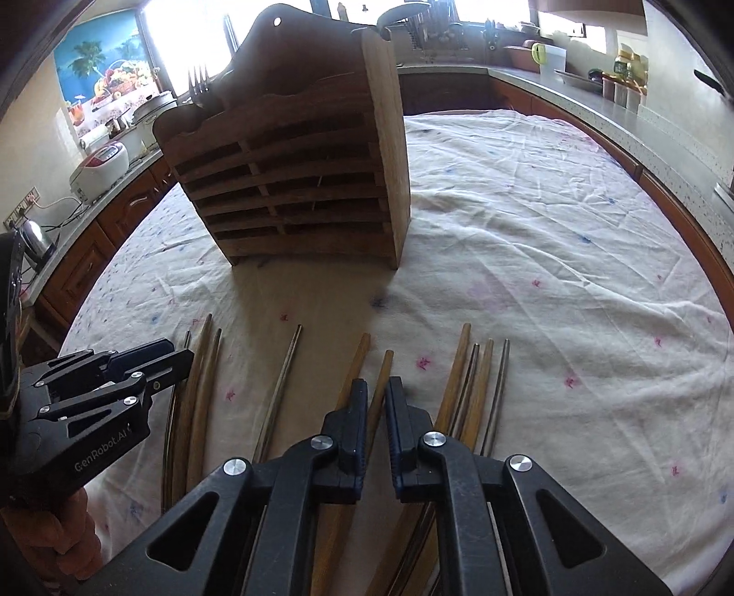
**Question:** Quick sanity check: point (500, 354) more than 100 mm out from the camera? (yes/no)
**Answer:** Yes.

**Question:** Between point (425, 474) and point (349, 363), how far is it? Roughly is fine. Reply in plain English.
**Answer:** They're about 85 mm apart.

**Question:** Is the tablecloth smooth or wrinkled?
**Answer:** Wrinkled

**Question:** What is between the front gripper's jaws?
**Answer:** A thin wooden stick, which looks like a chopstick, is between the jaws.

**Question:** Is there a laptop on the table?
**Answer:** No, there isn't.

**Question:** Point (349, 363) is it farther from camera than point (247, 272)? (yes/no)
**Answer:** No.

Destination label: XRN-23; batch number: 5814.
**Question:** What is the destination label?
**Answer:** The destination label is XRN-23.

